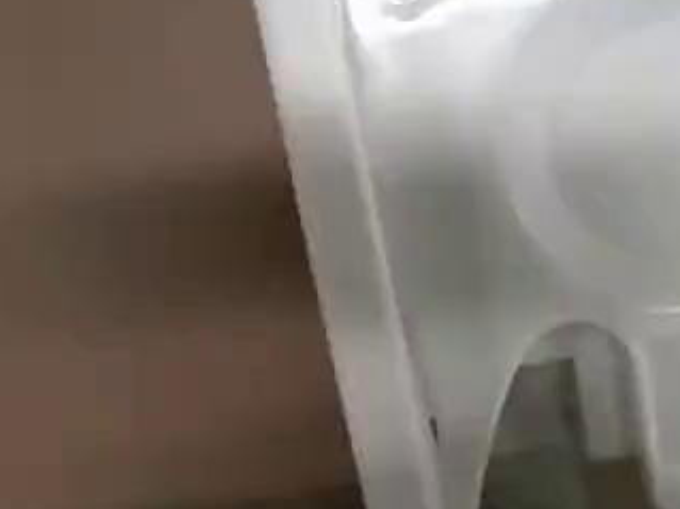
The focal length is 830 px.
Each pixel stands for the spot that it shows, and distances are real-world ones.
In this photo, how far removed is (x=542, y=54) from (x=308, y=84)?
3.9cm

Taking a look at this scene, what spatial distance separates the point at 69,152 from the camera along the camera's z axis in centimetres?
16.8

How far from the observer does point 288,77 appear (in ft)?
0.39

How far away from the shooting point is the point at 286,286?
0.17 m

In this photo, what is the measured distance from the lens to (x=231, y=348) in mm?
169

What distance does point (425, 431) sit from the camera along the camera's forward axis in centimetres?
12.8

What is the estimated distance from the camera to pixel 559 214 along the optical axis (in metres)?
0.13

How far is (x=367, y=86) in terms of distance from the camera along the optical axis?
13.0 centimetres

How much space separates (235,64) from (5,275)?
6.3 cm

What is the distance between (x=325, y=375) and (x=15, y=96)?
0.08m

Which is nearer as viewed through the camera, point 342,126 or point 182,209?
point 342,126

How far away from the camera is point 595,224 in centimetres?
13.2

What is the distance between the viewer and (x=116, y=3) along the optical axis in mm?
163

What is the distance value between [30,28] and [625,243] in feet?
0.38

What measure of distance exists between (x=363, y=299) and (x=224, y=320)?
54mm

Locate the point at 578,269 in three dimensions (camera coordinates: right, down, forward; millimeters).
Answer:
(39, 2, 133)

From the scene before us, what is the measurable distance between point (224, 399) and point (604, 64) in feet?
0.32

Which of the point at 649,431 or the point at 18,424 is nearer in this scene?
the point at 649,431

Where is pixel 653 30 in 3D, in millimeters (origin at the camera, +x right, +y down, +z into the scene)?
(49, -35, 126)

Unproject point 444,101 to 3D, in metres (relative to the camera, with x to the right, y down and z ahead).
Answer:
(0.017, -0.024, 0.131)

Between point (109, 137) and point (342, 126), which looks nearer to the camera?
point (342, 126)
